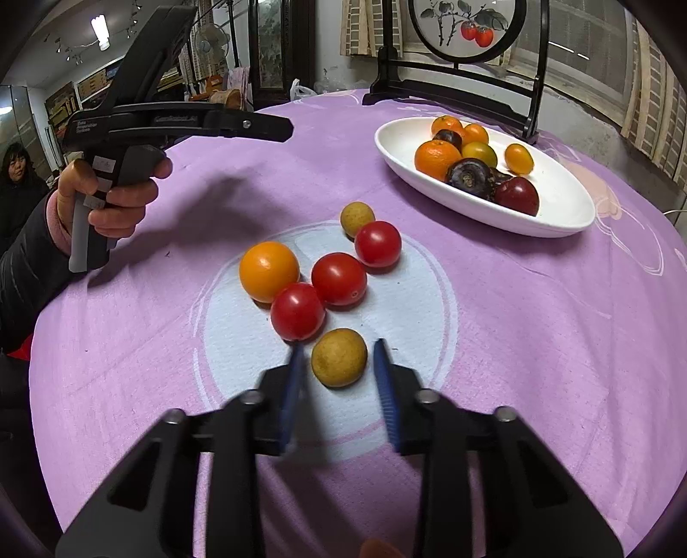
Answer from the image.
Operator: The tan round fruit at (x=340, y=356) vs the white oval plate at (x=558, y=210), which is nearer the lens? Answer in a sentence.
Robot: The tan round fruit is closer to the camera.
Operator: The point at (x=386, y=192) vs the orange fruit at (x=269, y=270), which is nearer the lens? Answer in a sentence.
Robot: The orange fruit at (x=269, y=270) is closer to the camera.
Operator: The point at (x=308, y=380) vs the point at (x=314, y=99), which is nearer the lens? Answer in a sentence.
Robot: The point at (x=308, y=380) is closer to the camera.
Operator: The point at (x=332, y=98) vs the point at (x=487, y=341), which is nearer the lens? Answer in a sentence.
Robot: The point at (x=487, y=341) is closer to the camera.
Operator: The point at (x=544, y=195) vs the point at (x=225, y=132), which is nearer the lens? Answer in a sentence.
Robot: The point at (x=225, y=132) is closer to the camera.
